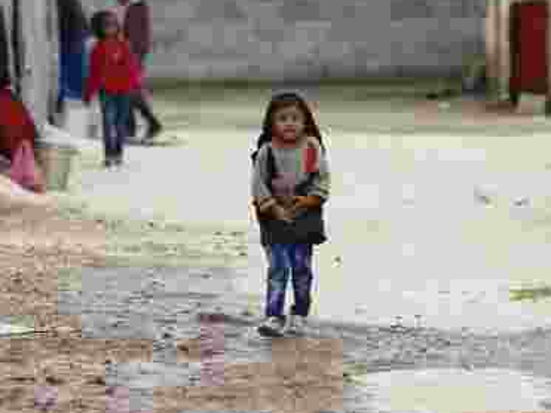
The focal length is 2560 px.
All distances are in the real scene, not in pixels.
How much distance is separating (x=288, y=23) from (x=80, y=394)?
29.1 metres

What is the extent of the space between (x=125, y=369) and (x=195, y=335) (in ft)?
3.72

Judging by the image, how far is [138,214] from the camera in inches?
752

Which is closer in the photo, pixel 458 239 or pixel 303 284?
pixel 303 284

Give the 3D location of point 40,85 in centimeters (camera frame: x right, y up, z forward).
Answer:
(-253, 131, 2765)

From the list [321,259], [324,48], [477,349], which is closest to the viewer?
[477,349]

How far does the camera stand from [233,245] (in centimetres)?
1675

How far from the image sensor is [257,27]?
39359mm

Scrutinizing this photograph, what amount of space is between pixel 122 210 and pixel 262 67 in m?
20.2

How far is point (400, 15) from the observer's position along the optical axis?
39.5 metres

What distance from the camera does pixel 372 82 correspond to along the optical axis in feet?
129

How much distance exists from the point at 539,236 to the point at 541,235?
3.8 inches

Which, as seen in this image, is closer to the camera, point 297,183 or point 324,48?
point 297,183

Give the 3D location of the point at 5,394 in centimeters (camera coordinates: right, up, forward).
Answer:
(-111, -77, 1052)

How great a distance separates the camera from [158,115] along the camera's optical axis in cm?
3260

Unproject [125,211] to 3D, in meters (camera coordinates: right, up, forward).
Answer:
(-1.14, -0.04, 19.39)

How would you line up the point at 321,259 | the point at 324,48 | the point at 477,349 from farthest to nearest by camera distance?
the point at 324,48 → the point at 321,259 → the point at 477,349

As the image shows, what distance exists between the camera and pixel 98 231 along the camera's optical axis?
58.6ft

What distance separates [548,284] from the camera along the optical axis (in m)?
14.3

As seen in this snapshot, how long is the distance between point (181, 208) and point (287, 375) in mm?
8660

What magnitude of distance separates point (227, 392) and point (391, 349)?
1.47m

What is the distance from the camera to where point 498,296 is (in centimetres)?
1380
